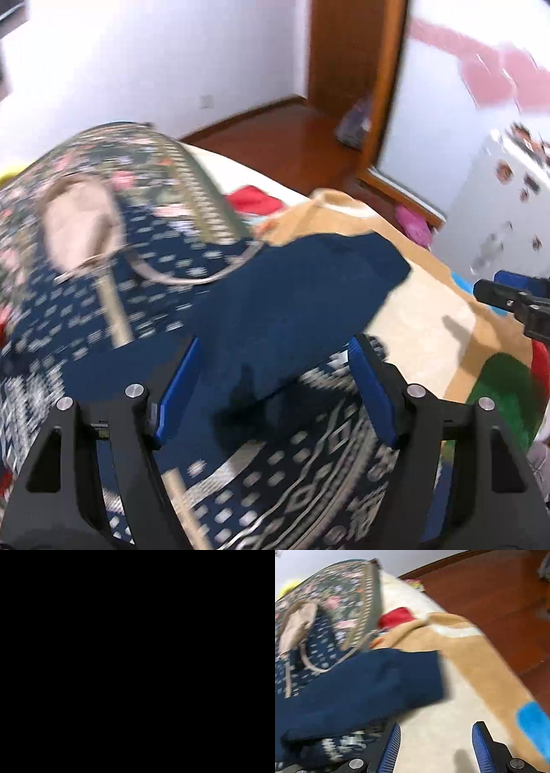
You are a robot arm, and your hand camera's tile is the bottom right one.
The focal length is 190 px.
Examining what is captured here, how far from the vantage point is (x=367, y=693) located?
228 mm

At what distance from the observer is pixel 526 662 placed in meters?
0.777

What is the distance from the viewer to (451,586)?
1318 millimetres

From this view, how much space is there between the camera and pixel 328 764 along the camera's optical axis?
202 mm

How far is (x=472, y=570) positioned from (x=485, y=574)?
0.135 m

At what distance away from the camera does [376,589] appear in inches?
20.85

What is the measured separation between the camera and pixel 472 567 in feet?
4.658

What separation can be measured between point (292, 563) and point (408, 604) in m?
1.264

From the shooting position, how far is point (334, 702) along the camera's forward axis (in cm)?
23.9

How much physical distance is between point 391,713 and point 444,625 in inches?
7.05

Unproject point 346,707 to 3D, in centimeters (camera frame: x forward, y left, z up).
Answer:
(22.4, 8.3, -5.4)

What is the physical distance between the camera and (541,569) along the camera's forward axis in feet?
3.306

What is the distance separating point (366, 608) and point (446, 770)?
428 millimetres

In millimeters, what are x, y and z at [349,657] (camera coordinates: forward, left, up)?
(297, 101, 9)

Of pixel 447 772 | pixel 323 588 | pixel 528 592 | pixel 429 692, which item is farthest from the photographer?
pixel 528 592

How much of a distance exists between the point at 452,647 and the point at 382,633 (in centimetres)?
17.2

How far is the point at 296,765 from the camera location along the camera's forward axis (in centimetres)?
21.0

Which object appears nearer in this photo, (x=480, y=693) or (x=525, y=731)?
(x=525, y=731)

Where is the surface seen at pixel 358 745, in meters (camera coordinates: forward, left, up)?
(0.201, 0.064, -0.094)

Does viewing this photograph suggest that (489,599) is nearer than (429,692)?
No

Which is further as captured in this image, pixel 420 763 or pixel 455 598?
pixel 455 598

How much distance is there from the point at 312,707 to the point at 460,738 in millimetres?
207

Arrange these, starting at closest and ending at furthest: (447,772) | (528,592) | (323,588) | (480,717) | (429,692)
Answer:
(447,772)
(480,717)
(429,692)
(323,588)
(528,592)
